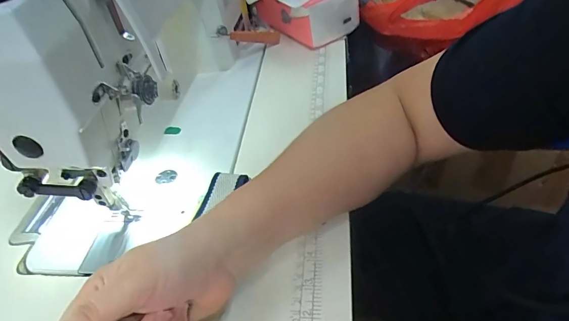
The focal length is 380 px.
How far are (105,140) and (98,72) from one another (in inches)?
2.21

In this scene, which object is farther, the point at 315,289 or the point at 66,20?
the point at 315,289

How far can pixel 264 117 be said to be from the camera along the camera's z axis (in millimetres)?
504

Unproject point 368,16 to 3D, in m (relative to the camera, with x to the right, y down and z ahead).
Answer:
(0.129, -0.222, 0.590)

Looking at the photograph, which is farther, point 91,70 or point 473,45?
point 473,45

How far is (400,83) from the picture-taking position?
13.28 inches

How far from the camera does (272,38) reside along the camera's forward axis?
1.891ft

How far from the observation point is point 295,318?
0.280 meters

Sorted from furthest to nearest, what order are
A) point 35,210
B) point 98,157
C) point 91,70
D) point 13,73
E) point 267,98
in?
point 267,98 → point 35,210 → point 98,157 → point 91,70 → point 13,73

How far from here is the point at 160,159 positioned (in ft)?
1.528

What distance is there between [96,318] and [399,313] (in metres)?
0.464

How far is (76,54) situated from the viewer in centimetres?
24.1

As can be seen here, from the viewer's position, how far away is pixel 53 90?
0.228 m

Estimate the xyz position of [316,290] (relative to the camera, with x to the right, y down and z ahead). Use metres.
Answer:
(0.025, 0.100, 0.294)

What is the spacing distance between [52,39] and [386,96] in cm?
24.8

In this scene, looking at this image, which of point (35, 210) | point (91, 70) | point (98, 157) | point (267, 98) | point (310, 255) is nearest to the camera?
point (91, 70)

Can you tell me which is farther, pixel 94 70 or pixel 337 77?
pixel 337 77

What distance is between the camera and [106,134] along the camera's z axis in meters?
0.294

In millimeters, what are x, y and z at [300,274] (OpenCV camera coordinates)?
(13, 91, 306)

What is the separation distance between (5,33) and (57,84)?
0.115 feet

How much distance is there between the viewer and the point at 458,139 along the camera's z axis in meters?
0.317

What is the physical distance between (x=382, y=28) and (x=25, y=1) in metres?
0.497

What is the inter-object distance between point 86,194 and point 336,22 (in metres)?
0.407
